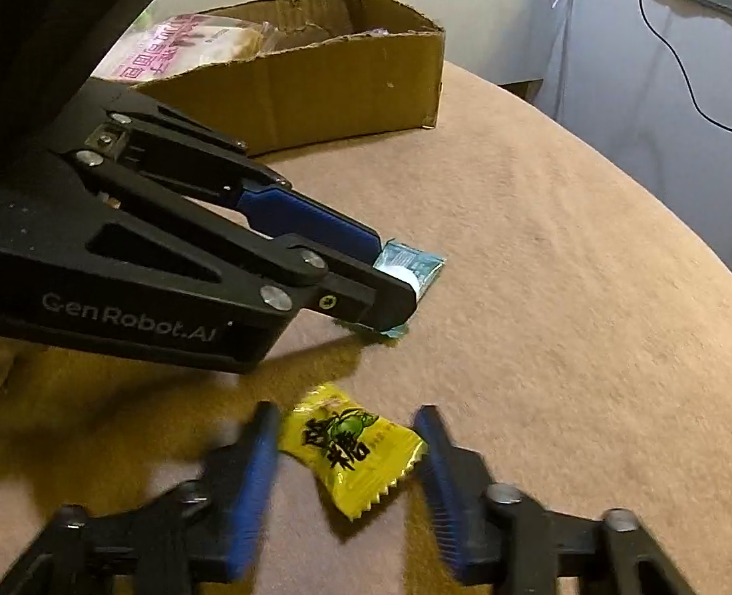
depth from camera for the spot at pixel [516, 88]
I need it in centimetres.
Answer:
63.6
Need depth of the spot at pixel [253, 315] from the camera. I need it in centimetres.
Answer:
8.1
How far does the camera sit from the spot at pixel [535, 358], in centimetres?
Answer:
14.0
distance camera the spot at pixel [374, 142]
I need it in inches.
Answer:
8.8
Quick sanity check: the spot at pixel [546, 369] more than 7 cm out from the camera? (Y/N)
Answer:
Y
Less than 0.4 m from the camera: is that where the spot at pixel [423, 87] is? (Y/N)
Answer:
Y
